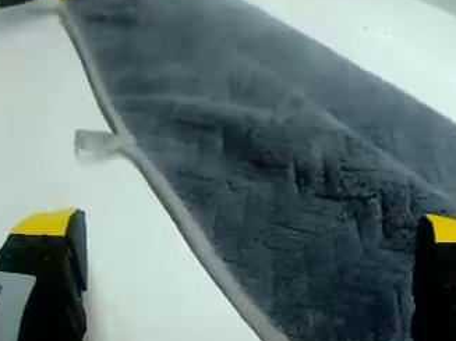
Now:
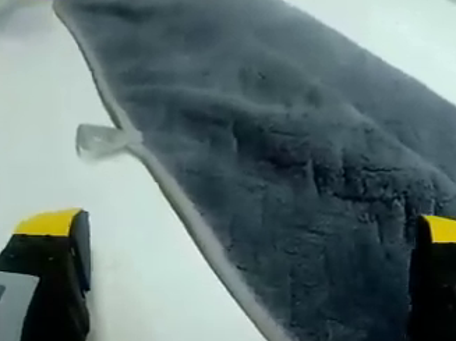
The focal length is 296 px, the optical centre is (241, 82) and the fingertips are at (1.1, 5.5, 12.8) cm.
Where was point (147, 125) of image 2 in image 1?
[140, 130]
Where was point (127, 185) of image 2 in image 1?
[121, 186]
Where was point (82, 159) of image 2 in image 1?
[79, 161]
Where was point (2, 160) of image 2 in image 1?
[3, 163]
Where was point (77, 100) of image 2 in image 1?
[74, 106]
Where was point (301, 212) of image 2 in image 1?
[282, 209]
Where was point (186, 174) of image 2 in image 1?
[176, 176]
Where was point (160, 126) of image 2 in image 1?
[152, 130]
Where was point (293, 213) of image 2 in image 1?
[274, 211]
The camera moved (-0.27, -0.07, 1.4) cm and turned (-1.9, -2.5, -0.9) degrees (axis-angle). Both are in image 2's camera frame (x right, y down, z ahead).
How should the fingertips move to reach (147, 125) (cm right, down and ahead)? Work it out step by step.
In image 1: (140, 130)
Lens distortion: small
Corrected for the turn = (140, 130) rotated by (1.9, 2.5, 0.9) degrees = (154, 118)
Disparity in x = 154 - 147 = 7 px, too small to triangulate
Depth by eye ≈ 18.0 cm
Right of the camera ≈ -6.0 cm
Down from the camera ≈ 2.7 cm
From the fingertips = (right, down, depth) - fingertips = (-6.0, 2.7, 18.0) - (1.1, 5.5, 12.8) = (-7.1, -2.8, 5.2) cm
If I closed now, would that point be between the fingertips? no
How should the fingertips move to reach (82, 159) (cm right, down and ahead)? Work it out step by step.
In image 1: (79, 161)
Lens distortion: too large to triangulate
Depth by eye ≈ 15.6 cm
Right of the camera ≈ -9.5 cm
Down from the camera ≈ 4.6 cm
From the fingertips = (right, down, depth) - fingertips = (-9.5, 4.6, 15.6) - (1.1, 5.5, 12.8) = (-10.6, -0.9, 2.8) cm
If I closed now, would that point be between the fingertips? no
